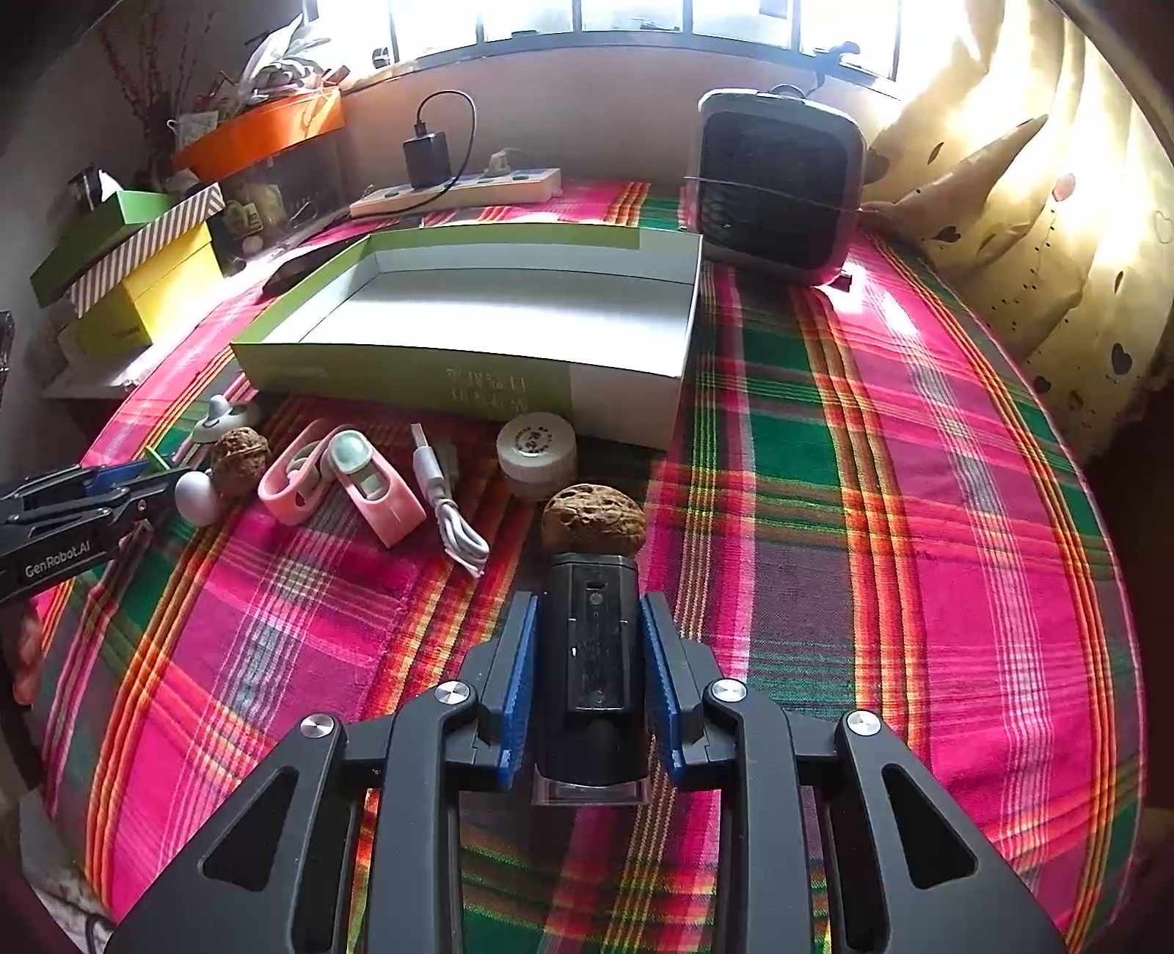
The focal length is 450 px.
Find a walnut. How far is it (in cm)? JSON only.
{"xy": [585, 518], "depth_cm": 12.0}
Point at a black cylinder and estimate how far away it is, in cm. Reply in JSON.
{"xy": [593, 726], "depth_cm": 8.8}
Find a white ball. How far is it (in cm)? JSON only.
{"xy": [197, 501], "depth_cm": 14.3}
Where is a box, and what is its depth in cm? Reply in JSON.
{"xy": [503, 319], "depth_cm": 23.3}
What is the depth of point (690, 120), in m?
0.41
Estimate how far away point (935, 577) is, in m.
0.13
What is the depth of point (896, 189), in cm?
34.5
